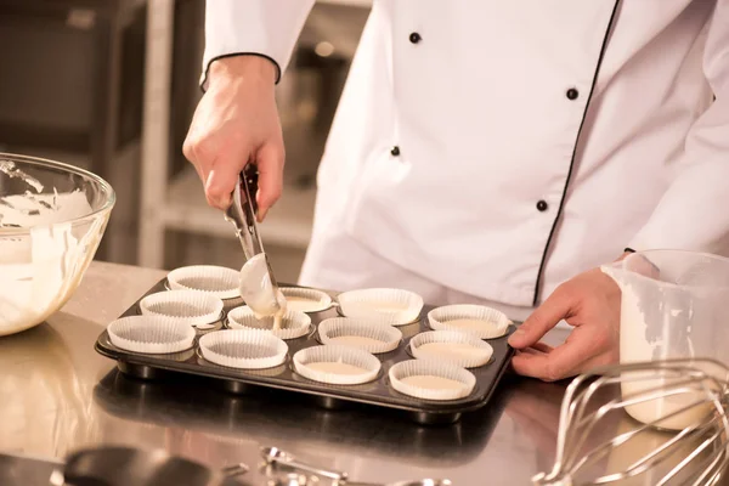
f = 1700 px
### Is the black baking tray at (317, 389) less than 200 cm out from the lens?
Yes

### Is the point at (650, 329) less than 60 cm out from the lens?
No

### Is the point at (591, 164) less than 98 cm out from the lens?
No

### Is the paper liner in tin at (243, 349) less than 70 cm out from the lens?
No

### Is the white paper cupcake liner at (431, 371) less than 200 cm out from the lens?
Yes

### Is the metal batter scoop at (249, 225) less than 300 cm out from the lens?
Yes

